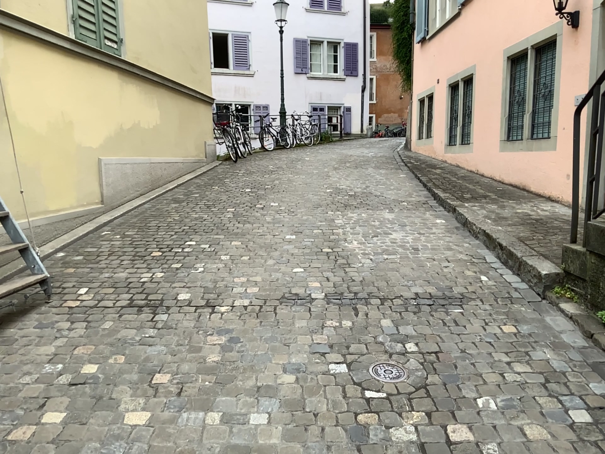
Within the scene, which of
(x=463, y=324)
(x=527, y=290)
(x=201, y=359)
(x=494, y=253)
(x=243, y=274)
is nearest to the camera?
(x=201, y=359)

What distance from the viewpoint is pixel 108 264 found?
402 centimetres

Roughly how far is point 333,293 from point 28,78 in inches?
124

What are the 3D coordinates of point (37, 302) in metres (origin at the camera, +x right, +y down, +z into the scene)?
(-1.69, 0.49, 3.28)

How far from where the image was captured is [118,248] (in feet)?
14.5

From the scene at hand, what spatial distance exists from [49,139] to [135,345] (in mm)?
2613

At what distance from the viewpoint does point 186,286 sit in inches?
141

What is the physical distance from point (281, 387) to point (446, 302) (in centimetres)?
143

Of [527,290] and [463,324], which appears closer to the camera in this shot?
[463,324]

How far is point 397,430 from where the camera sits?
208 cm

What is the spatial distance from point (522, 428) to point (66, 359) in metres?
2.20

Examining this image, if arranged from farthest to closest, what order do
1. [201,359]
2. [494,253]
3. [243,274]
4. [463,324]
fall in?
[494,253], [243,274], [463,324], [201,359]

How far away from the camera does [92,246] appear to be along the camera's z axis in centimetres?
448

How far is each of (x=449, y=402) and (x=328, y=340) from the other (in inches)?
30.0

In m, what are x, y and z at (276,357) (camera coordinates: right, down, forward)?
(-0.11, 0.68, 2.63)

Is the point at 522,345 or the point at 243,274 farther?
the point at 243,274

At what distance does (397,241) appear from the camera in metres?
4.69

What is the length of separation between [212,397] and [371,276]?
1.80 metres

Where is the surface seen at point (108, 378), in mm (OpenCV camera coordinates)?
(-916, 733, 2438)

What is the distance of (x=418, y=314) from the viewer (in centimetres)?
313

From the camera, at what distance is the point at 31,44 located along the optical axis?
4.28 m

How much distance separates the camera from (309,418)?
7.06 feet
